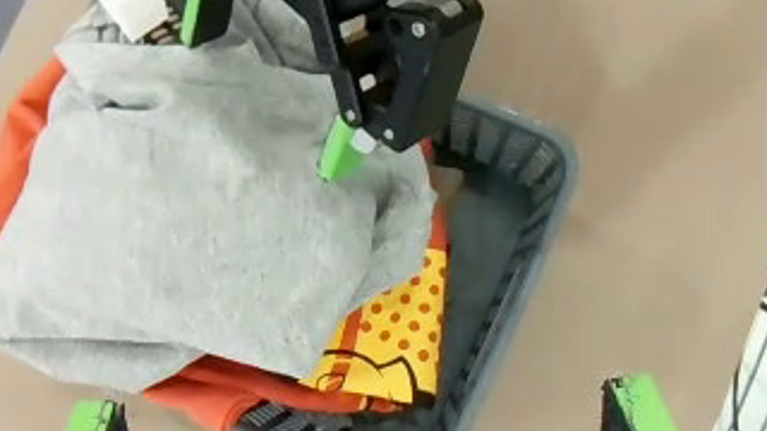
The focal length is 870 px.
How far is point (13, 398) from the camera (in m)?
0.59
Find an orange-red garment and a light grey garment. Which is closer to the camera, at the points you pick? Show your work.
Orange-red garment: at (216, 391), depth ≈ 43.7 cm
Light grey garment: at (173, 235), depth ≈ 38.2 cm
Depths: 38.2 < 43.7
Closer to the camera: light grey garment
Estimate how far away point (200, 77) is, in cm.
38.3
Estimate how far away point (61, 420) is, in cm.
58.6
